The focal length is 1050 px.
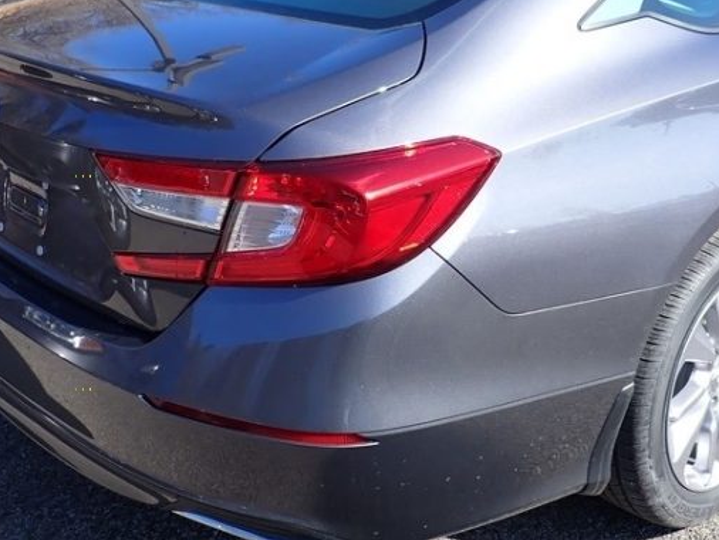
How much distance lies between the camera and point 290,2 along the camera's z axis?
2356mm

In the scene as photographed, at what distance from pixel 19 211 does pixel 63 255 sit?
0.20m

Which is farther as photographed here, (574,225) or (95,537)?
(95,537)

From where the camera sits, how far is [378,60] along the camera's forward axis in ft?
6.37

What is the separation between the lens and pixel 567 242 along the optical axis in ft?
6.37

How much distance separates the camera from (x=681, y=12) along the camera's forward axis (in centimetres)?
226

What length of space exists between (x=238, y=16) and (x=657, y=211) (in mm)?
999

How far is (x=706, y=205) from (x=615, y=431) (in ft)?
1.68

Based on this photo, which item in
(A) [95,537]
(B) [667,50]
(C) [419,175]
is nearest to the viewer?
(C) [419,175]

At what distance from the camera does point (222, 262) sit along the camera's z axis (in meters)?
1.85

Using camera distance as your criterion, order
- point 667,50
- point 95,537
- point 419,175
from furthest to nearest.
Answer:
point 95,537 > point 667,50 > point 419,175

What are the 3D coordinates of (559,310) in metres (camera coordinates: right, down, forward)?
(0.38, 0.08, 1.97)

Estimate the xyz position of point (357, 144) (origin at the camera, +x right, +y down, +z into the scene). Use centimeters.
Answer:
(0, -22, 180)

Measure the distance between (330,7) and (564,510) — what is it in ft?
4.42

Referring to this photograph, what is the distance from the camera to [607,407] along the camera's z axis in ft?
6.97

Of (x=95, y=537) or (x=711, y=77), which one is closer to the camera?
(x=711, y=77)

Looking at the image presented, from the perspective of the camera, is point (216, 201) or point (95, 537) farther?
point (95, 537)

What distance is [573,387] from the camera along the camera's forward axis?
205cm

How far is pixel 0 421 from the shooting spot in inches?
120

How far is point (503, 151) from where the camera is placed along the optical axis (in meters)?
1.87

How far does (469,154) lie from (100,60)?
0.80 meters

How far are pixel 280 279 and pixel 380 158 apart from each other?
0.88ft

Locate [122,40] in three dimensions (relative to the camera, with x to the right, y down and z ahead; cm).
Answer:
(-50, -49, 224)
